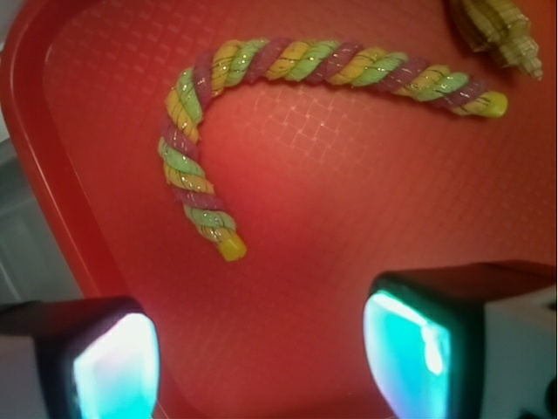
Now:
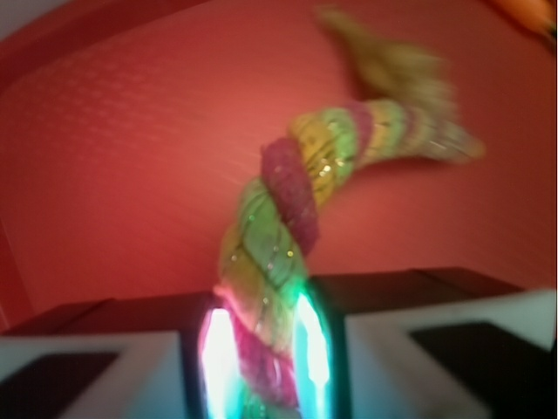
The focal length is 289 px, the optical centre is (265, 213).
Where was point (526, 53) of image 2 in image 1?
out of view
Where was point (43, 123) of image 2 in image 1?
[134, 49]
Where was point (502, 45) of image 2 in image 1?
out of view
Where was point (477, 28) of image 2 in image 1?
out of view
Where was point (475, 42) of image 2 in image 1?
out of view
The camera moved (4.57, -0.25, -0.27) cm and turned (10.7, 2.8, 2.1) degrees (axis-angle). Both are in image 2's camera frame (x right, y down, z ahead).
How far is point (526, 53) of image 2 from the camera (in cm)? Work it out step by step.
In image 1: out of view, so can't triangulate
Estimated depth ~ 15.0 cm
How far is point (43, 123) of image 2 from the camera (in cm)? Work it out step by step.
In image 1: (134, 49)
Lens distortion: too large to triangulate
Estimated depth ~ 14.3 cm
